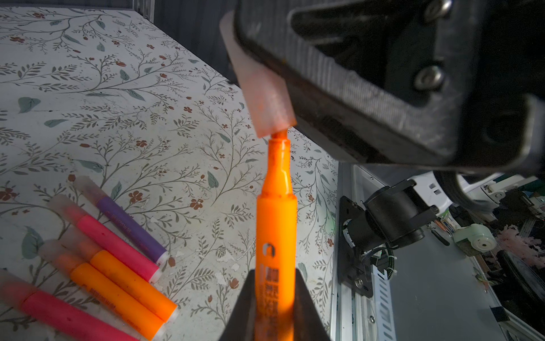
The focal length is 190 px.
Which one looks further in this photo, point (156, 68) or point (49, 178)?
point (156, 68)

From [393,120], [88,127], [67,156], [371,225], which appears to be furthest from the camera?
[371,225]

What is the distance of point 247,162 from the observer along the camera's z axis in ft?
1.271

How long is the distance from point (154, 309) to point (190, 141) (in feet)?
0.791

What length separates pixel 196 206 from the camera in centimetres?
28.1

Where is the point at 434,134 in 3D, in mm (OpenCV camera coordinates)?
(53, -11, 62)

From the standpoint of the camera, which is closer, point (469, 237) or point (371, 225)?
point (371, 225)

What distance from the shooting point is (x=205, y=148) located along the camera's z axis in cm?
35.4

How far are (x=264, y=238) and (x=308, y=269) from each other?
11.08 inches

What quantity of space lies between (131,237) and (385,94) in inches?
10.38

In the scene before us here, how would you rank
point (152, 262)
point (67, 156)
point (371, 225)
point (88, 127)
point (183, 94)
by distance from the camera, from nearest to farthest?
point (152, 262) < point (67, 156) < point (88, 127) < point (371, 225) < point (183, 94)

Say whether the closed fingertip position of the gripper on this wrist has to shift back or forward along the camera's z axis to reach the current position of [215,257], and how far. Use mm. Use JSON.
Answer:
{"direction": "forward", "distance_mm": 157}

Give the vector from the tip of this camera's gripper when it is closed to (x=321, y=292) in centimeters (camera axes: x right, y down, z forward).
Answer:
(7.5, 12.5, 20.2)

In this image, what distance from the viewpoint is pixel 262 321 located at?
0.210ft

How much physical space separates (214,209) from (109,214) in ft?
0.402

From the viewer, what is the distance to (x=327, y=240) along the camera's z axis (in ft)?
1.210

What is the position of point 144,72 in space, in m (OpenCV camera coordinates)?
(-0.267, -0.191, 0.397)

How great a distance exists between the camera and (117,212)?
0.713 ft

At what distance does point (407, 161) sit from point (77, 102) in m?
0.415

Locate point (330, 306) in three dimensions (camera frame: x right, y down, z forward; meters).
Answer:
(0.087, 0.193, 0.290)

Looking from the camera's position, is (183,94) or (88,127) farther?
(183,94)

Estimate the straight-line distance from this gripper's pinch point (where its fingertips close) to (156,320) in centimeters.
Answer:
16.3

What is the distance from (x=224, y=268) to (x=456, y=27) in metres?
0.277

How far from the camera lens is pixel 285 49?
5.5 centimetres

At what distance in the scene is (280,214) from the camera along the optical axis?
0.214ft

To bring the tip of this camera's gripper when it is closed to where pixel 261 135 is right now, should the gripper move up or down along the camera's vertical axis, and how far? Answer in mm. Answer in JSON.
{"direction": "up", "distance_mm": 62}

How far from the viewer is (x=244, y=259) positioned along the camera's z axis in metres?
0.268
